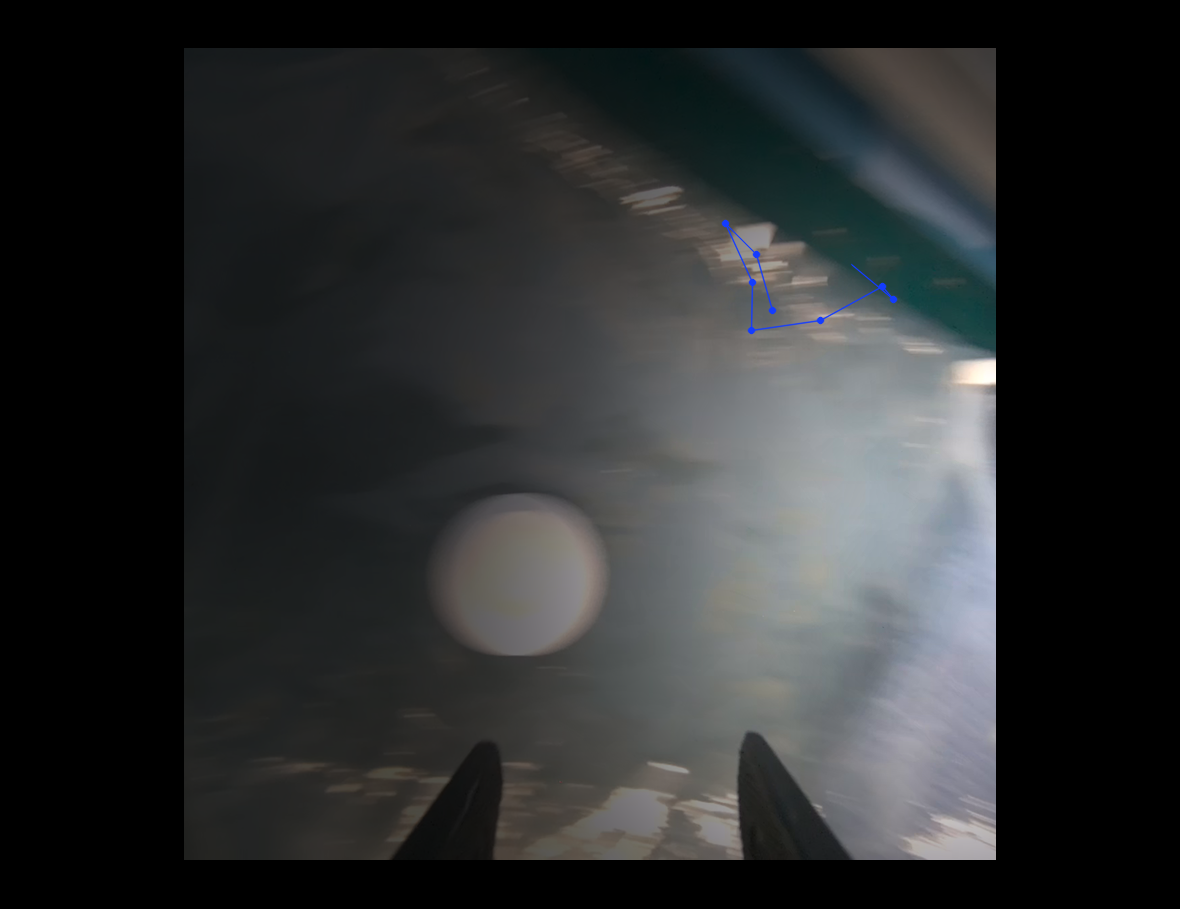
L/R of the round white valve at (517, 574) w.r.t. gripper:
left
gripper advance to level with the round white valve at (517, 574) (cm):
6.1
